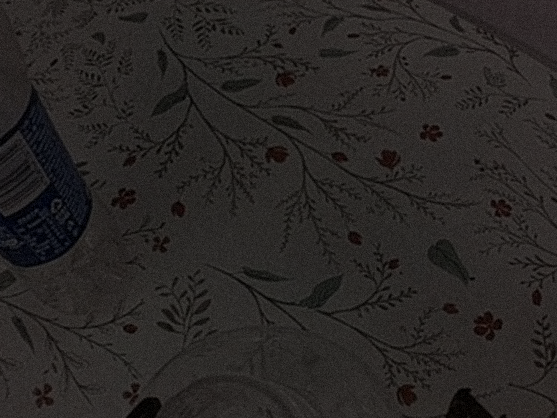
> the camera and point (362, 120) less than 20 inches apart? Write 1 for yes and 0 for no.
1
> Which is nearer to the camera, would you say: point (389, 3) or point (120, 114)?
point (120, 114)
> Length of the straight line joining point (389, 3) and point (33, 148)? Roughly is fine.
roughly 14 inches
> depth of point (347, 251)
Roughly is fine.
roughly 11 inches
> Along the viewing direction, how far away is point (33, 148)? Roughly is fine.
roughly 7 inches
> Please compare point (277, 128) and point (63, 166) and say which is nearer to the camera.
point (63, 166)
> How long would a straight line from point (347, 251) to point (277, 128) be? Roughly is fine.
roughly 4 inches
